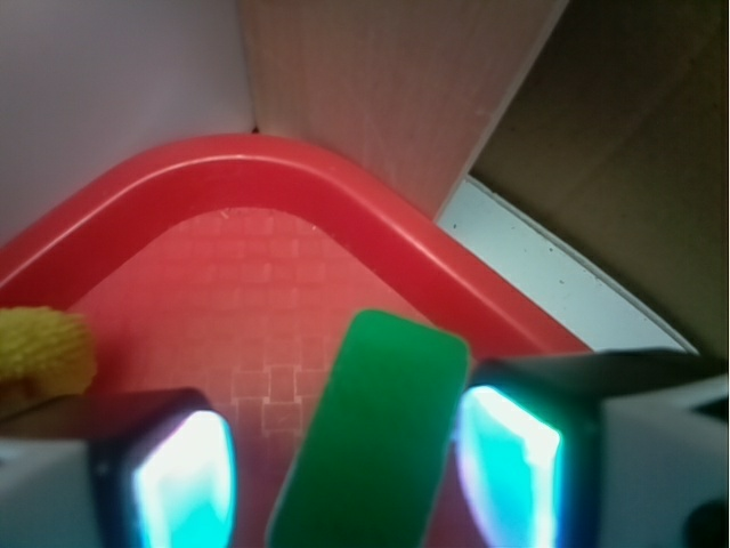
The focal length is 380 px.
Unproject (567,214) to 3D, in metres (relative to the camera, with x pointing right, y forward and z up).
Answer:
(0.078, 0.130, 0.023)

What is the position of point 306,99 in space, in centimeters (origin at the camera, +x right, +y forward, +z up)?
(-1.2, 11.4, 5.5)

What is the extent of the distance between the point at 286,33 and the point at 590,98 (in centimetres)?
8.9

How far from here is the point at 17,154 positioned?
9.1cm

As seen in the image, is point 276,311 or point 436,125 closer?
point 436,125

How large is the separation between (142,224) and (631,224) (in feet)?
0.513

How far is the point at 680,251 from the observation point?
110mm

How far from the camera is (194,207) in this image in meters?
0.122

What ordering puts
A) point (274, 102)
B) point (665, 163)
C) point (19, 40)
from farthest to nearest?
point (274, 102)
point (665, 163)
point (19, 40)

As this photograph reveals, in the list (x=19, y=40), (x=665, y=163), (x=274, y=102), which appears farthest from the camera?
(x=274, y=102)

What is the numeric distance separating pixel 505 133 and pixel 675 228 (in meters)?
0.061

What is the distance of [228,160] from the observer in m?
0.117

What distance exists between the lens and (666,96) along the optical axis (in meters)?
0.088

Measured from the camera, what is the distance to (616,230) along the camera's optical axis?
0.398ft

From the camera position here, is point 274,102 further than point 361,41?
Yes

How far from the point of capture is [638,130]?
0.323 ft

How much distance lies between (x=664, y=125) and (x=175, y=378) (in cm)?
15.0

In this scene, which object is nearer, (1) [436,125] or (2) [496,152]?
(1) [436,125]

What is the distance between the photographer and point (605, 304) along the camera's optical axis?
129 millimetres

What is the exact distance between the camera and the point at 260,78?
0.406 ft

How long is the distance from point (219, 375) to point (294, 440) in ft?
0.089

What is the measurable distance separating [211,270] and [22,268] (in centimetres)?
5.0

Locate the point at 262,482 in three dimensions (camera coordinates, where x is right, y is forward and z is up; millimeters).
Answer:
(-21, 92, -51)
